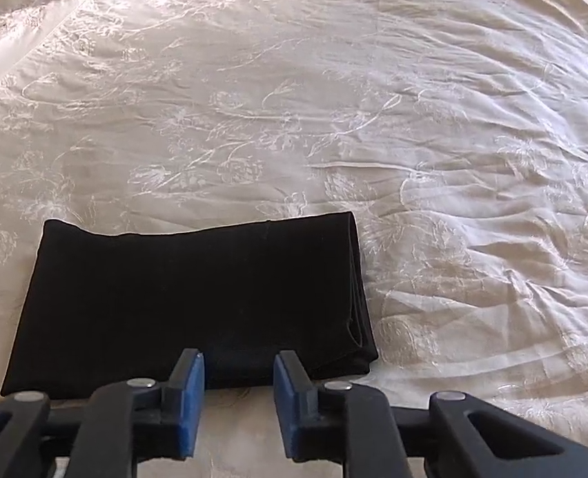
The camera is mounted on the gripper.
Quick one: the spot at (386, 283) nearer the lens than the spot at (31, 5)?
yes

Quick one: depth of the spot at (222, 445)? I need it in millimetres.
341 millimetres

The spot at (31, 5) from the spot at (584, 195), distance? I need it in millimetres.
1111 millimetres

